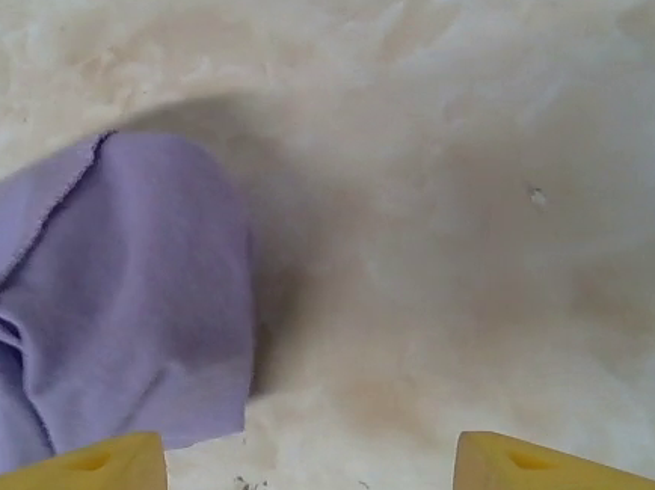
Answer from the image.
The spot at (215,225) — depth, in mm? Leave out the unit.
158
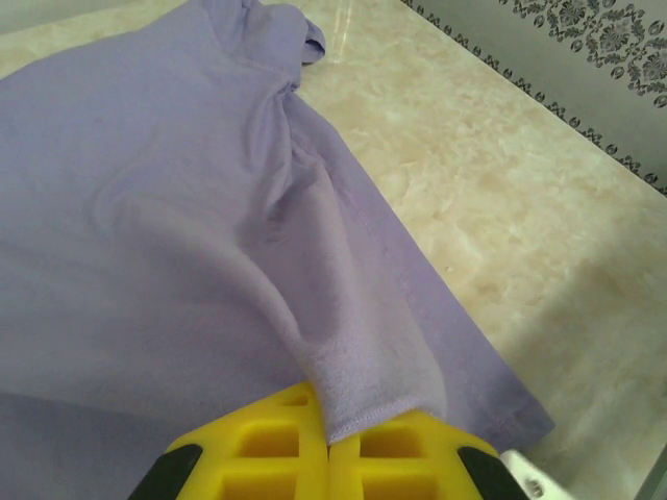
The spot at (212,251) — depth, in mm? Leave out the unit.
307
